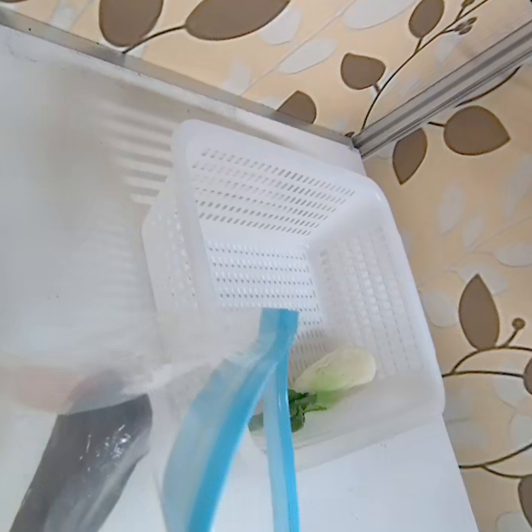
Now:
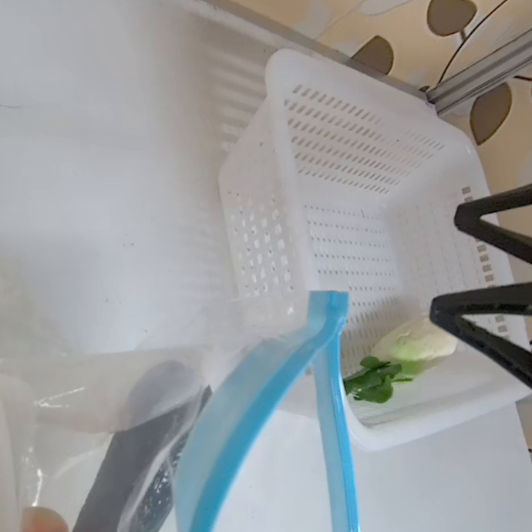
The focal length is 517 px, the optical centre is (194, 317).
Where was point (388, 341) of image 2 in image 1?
[309, 372]
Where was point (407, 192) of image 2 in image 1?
[327, 233]
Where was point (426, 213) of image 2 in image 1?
[345, 252]
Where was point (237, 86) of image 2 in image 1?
[161, 145]
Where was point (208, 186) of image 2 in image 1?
[133, 238]
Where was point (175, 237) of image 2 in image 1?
[99, 287]
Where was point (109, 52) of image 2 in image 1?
[35, 121]
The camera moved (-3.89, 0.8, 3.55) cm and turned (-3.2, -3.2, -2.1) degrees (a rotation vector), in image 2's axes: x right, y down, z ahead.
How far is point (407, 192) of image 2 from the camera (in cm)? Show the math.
Same point in image 1: (327, 233)
Lens distortion: small, but non-square pixels can throw off triangulation
Depth by eye ≈ 58.8 cm
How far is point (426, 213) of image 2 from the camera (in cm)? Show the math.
Same point in image 1: (345, 252)
Lens distortion: small, but non-square pixels can throw off triangulation
Depth by eye ≈ 58.1 cm
